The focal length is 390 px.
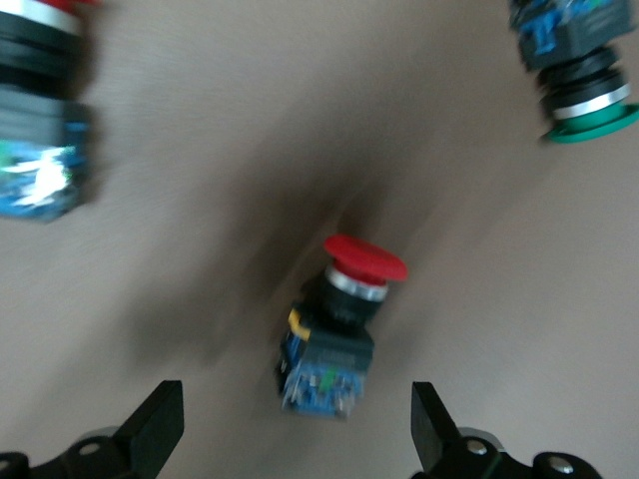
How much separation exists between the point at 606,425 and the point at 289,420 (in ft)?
0.804

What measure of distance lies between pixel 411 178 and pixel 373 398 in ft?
0.415

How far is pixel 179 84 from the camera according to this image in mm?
157

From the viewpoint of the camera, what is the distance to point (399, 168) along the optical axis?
0.193 m

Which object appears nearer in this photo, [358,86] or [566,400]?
[358,86]

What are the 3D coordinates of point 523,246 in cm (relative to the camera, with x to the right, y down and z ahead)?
(11.8, 0.2, 22.6)

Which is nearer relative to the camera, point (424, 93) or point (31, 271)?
point (31, 271)

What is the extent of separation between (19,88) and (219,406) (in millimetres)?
160

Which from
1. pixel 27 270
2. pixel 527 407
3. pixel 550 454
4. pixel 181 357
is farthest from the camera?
pixel 527 407

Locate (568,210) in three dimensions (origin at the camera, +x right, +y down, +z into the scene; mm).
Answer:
(147, -20, 229)

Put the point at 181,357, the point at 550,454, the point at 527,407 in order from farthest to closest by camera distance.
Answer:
1. the point at 527,407
2. the point at 181,357
3. the point at 550,454

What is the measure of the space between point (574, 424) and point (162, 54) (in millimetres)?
344

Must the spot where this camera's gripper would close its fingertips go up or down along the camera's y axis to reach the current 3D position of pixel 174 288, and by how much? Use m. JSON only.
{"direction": "up", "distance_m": 0.042}

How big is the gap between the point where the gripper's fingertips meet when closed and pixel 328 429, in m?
0.072

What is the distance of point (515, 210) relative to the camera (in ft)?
0.717

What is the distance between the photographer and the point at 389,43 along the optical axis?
0.178m

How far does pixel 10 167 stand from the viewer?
0.129 m

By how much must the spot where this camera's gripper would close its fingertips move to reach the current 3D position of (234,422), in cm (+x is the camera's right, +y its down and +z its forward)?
(-3.6, 3.2, 3.8)

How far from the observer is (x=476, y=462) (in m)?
0.098

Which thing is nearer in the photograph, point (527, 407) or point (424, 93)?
point (424, 93)

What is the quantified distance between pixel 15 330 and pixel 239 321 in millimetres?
94

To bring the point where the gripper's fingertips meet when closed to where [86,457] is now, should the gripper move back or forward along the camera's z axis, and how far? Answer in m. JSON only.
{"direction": "back", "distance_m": 0.065}

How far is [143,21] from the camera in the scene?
0.148m

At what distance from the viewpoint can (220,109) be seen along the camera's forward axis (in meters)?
0.164

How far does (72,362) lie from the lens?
173 millimetres

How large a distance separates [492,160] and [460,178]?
0.069 ft

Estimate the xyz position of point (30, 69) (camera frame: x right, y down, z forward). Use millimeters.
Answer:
(-96, -57, 126)
